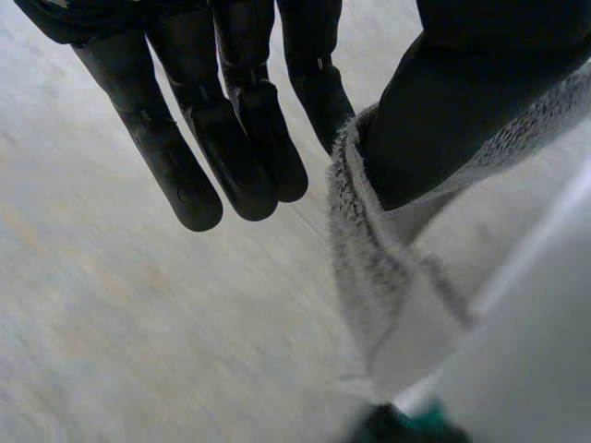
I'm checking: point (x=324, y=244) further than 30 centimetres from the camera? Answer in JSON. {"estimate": true}
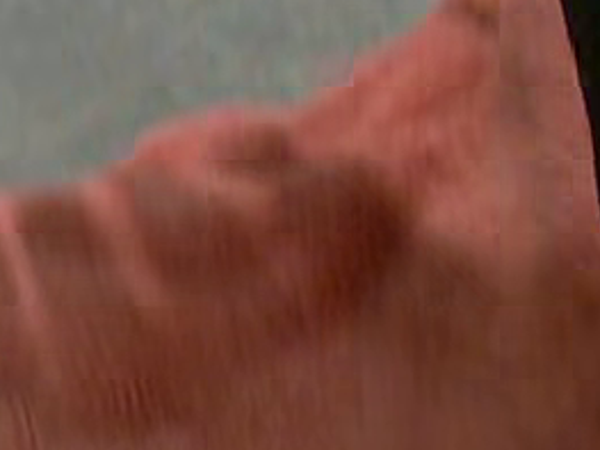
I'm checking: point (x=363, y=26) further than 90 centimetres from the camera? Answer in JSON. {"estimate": false}
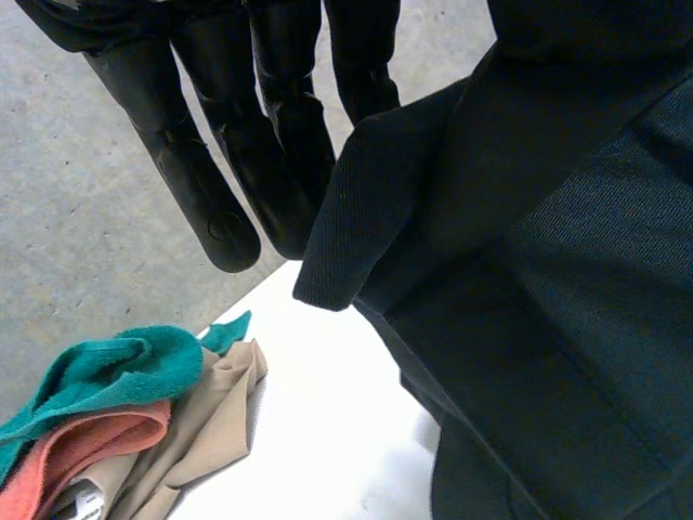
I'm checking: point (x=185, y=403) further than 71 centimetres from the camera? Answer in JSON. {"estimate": false}
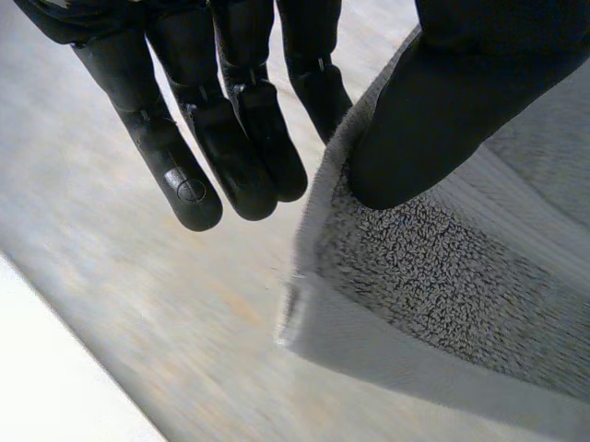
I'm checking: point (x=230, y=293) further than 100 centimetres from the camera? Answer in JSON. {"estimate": false}
